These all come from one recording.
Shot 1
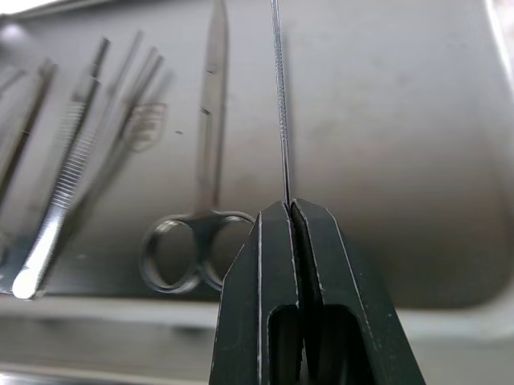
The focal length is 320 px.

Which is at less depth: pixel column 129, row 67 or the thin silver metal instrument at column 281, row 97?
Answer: thin silver metal instrument at column 281, row 97
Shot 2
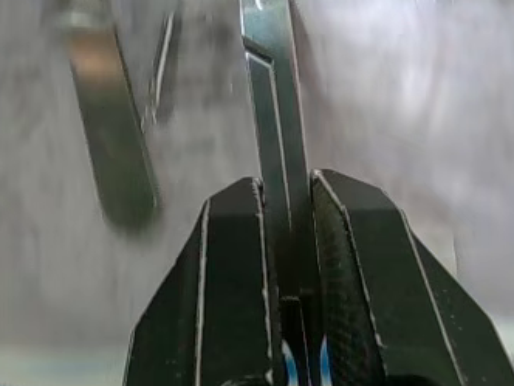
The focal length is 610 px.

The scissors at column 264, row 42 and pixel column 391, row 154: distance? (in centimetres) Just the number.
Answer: 4.0
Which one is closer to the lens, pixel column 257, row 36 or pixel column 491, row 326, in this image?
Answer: pixel column 491, row 326
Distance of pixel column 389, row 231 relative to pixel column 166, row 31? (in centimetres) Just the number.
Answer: 7.6
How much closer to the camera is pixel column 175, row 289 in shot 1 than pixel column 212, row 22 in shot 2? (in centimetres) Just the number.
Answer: 2.5
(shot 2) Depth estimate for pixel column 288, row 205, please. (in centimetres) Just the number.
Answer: 10.0
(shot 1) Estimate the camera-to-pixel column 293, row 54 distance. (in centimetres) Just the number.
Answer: 13.9
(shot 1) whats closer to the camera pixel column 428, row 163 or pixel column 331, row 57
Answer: pixel column 428, row 163
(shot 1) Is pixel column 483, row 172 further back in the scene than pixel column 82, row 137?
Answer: no
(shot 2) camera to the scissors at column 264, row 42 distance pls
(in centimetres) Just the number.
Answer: 11.1
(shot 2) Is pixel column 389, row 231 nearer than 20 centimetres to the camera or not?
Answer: yes
